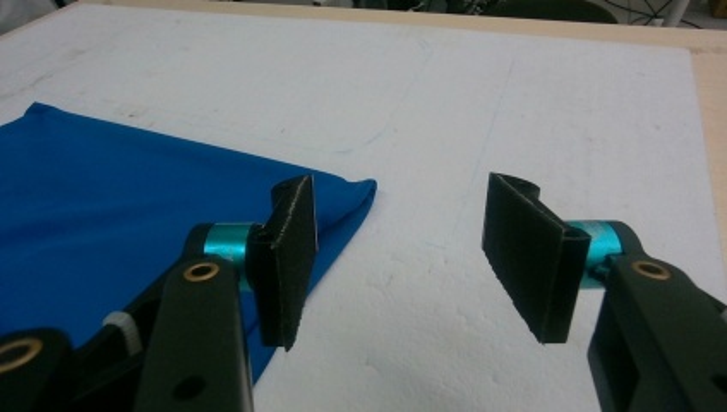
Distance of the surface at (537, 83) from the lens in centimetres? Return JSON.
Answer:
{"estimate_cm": 29.0}
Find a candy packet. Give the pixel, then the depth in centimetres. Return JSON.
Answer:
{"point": null, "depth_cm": null}
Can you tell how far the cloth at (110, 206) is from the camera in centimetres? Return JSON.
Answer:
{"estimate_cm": 24.2}
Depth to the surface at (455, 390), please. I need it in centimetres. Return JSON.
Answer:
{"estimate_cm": 15.2}
